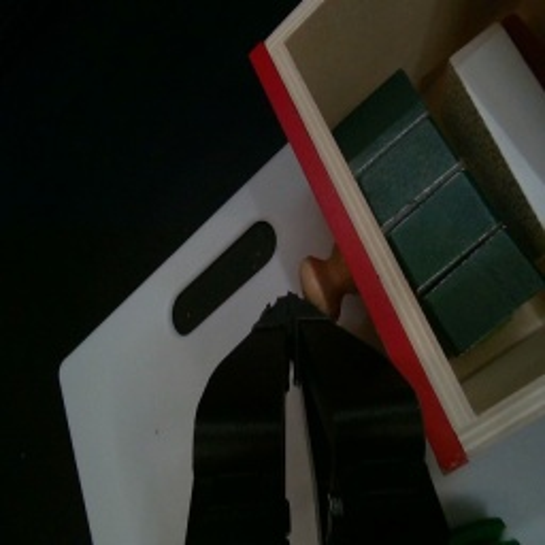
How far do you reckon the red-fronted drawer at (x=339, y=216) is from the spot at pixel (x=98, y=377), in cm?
21.5 centimeters

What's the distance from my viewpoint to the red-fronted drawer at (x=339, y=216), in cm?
10.0 centimeters

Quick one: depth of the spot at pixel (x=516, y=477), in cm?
14.4 centimeters

